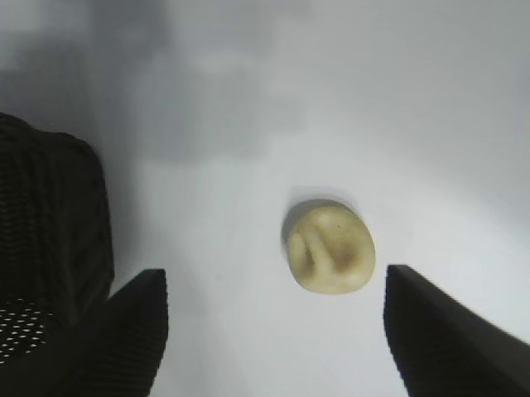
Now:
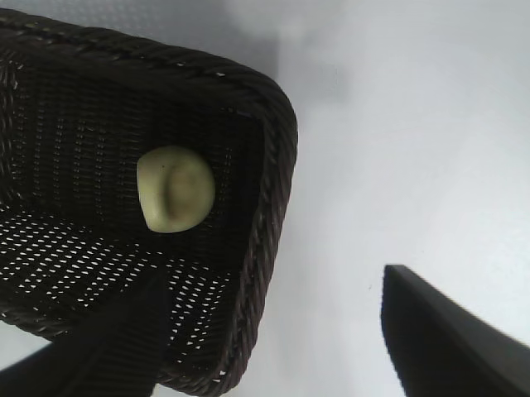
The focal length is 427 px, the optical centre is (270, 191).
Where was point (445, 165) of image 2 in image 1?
[241, 139]
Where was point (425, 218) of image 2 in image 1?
[240, 190]
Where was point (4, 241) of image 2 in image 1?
out of view
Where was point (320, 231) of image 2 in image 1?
[156, 227]
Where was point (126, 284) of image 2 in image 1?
on the gripper
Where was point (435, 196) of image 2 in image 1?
[242, 168]
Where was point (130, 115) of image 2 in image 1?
out of view
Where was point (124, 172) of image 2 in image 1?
out of view
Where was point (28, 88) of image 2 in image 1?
out of view
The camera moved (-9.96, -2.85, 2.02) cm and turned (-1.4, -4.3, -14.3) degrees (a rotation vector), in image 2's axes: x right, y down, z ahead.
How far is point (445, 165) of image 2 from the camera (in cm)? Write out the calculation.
Same point in image 1: (241, 139)
Lens distortion: small
Corrected for the turn = (241, 139) rotated by (1.4, 4.3, 14.3) degrees = (288, 127)
Parallax in x = 288 - 445 = -157 px
Pixels from centre = 288 - 270 = 18 px
Depth = (focal length · move right - pixels from centre · move ahead) / parallax = (427 · (-9.96) - 18 · 2.02) / (-157) = (-4252.92 - 36.36) / (-157) = -4289.28 / (-157) = 27.3 cm
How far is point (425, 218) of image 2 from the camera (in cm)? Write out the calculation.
Same point in image 1: (240, 190)
Lens distortion: small
Corrected for the turn = (240, 190) rotated by (1.4, 4.3, 14.3) degrees = (274, 176)
Parallax in x = 274 - 425 = -151 px
Pixels from centre = 274 - 270 = 4 px
Depth = (focal length · move right - pixels from centre · move ahead) / parallax = (427 · (-9.96) - 4 · 2.02) / (-151) = (-4252.92 - 8.08) / (-151) = -4261 / (-151) = 28.2 cm
